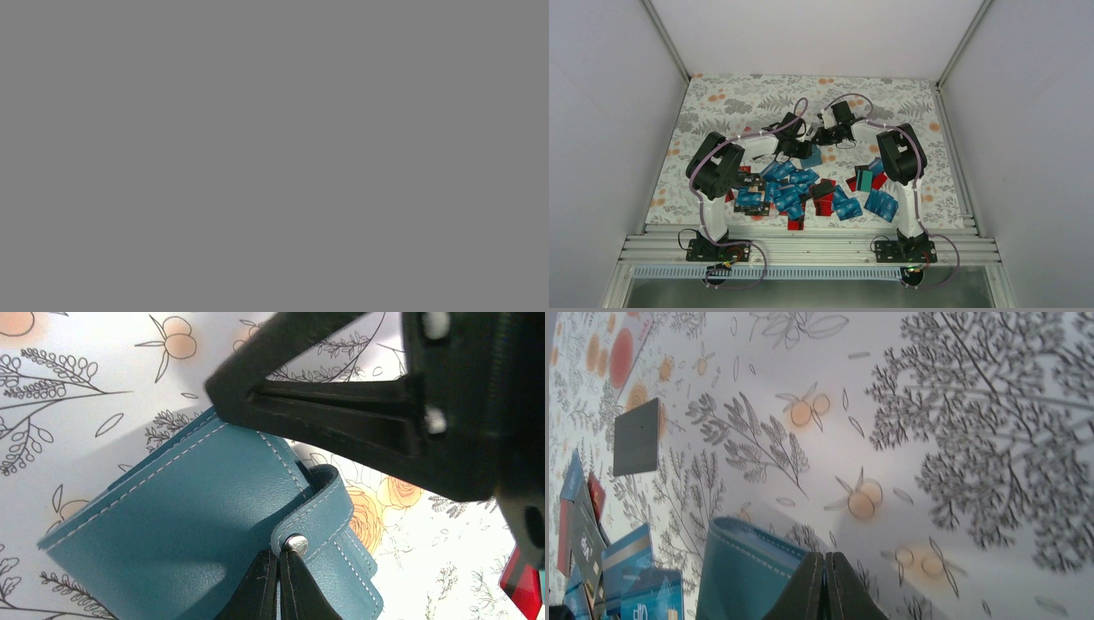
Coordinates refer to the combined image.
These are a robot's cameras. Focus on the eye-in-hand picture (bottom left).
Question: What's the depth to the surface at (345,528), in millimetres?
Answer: 106

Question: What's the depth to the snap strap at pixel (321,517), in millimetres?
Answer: 99

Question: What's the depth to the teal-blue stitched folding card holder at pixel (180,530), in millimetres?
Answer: 84

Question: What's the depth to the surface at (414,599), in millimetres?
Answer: 146

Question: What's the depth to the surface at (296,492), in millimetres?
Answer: 97

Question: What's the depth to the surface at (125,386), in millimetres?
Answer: 92

